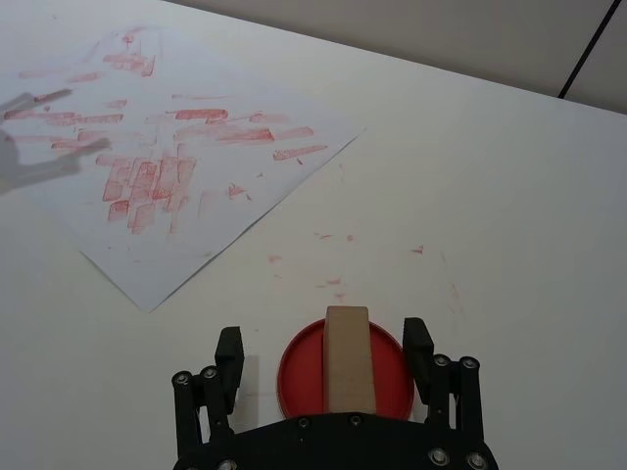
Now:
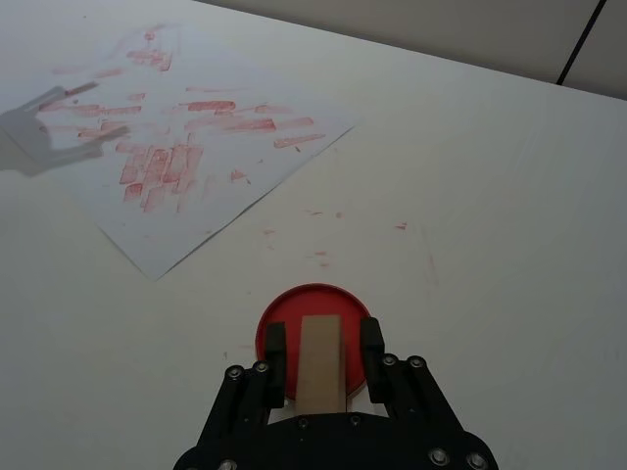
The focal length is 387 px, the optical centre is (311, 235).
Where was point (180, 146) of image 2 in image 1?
[169, 158]
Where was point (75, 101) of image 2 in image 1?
[47, 108]
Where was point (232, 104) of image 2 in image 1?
[224, 112]
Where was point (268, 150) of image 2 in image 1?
[268, 163]
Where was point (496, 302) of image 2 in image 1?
[527, 327]
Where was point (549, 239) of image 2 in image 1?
[572, 257]
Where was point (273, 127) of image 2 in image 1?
[271, 138]
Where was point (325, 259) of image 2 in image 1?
[340, 285]
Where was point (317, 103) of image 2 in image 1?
[317, 113]
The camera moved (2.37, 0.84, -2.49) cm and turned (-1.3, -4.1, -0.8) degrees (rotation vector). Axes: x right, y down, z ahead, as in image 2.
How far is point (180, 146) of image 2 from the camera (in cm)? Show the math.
Same point in image 1: (169, 158)
Lens distortion: small
Without the rotation = (169, 158) rotated by (1.3, 4.1, 0.8) degrees = (200, 149)
Parallax in x = 200 − 180 = 20 px
Pixels from centre = 200 − 311 = -111 px
Depth = (focal length × move right − pixels from centre × move ahead) ÷ parallax = (387 × 2.37 − (-111) × (-2.49)) ÷ 20 = (917.19 − 276.39) ÷ 20 = 640.8 ÷ 20 = 32.0 cm
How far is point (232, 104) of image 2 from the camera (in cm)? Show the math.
Same point in image 1: (224, 112)
Lens distortion: small
Without the rotation = (224, 112) rotated by (1.3, 4.1, 0.8) degrees = (254, 103)
Parallax in x = 254 − 232 = 22 px
Pixels from centre = 254 − 311 = -57 px
Depth = (focal length × move right − pixels from centre × move ahead) ÷ parallax = (387 × 2.37 − (-57) × (-2.49)) ÷ 22 = (917.19 − 141.93) ÷ 22 = 775.26 ÷ 22 = 35.2 cm
